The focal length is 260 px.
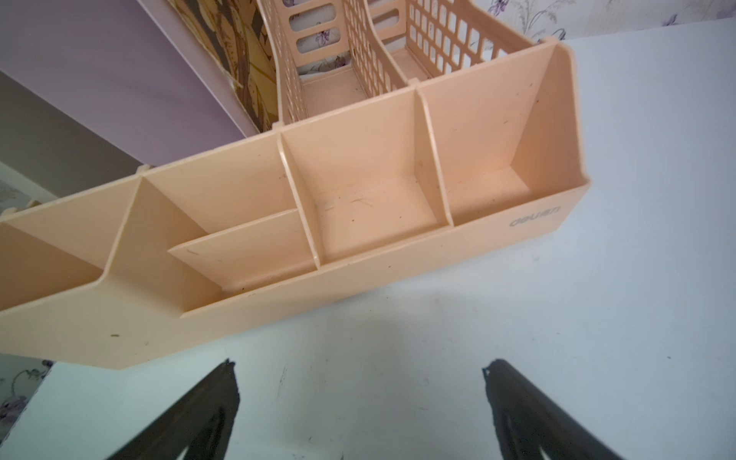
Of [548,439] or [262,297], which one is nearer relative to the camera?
[548,439]

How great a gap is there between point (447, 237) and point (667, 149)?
0.687 ft

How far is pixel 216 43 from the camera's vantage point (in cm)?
15.6

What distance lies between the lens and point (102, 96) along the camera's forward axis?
134 mm

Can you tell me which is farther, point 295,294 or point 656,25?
point 656,25

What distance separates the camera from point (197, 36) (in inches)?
5.35

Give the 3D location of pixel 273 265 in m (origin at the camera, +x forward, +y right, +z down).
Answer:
(0.176, -0.062, 0.025)

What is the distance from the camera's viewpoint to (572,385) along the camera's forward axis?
0.13 m

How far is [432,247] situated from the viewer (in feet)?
0.50

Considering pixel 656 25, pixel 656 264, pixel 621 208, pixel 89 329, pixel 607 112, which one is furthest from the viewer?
pixel 656 25

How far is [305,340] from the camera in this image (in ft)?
0.56

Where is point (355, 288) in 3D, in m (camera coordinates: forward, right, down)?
(0.168, -0.006, 0.038)

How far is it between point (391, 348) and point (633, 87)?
0.32 meters

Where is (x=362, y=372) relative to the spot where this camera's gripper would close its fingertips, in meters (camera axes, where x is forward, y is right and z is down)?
(0.059, -0.001, 0.031)

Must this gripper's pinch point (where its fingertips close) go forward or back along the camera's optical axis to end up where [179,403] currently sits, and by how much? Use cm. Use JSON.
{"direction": "back", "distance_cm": 2.3}

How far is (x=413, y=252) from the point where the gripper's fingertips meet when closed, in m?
0.07

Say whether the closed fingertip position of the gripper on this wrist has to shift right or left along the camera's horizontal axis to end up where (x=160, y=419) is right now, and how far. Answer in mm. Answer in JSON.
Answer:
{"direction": "left", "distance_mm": 53}

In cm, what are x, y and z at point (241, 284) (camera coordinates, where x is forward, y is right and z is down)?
(18.2, -8.6, 3.8)

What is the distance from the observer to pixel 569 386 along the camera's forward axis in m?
0.13

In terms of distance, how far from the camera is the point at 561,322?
0.493ft

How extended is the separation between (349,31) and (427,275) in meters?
0.30

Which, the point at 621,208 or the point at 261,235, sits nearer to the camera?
the point at 261,235

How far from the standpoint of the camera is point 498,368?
0.09 meters

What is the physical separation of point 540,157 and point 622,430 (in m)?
0.14

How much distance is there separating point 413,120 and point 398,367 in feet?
0.45

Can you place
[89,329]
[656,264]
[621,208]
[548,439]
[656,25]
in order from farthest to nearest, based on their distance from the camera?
[656,25] > [621,208] > [656,264] > [89,329] > [548,439]

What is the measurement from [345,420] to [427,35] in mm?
345
